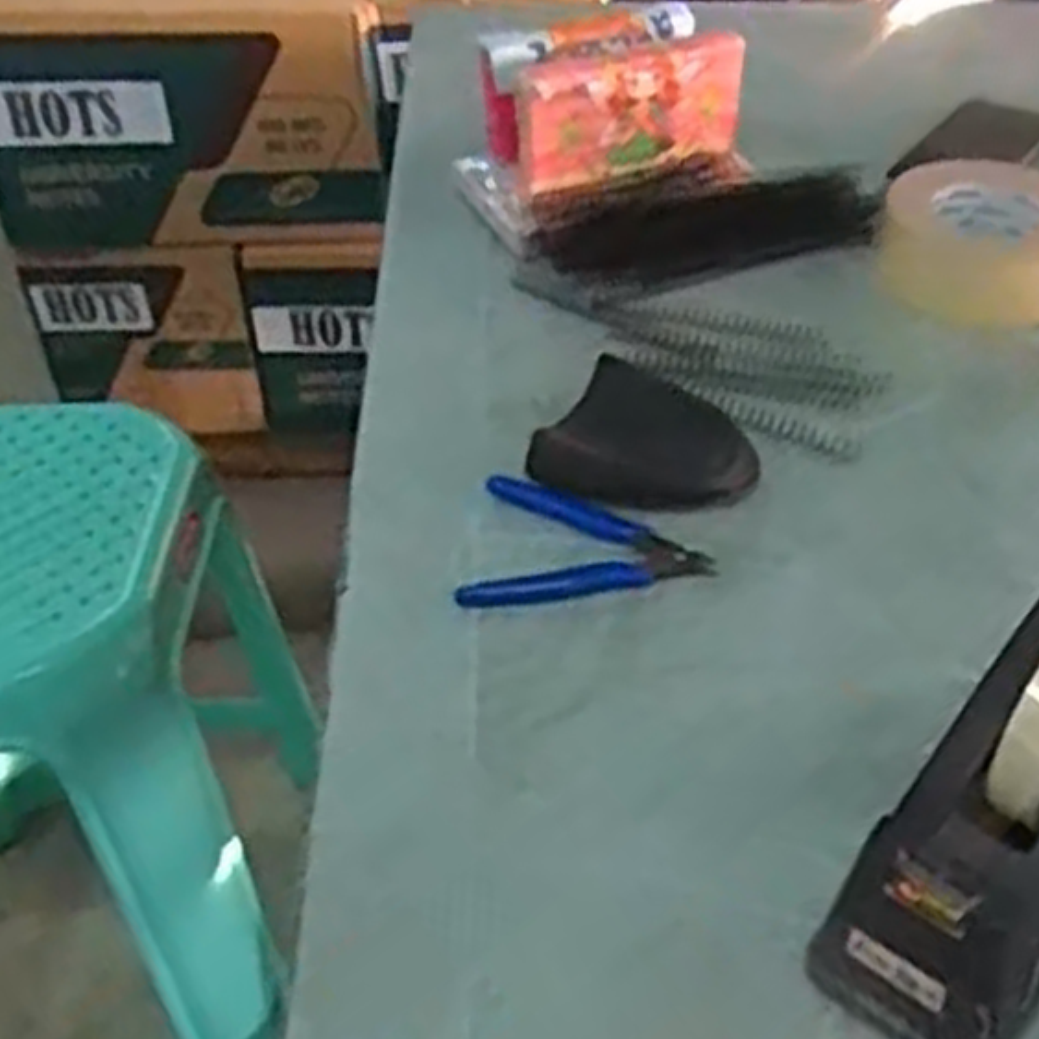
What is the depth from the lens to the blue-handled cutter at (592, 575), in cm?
70.8
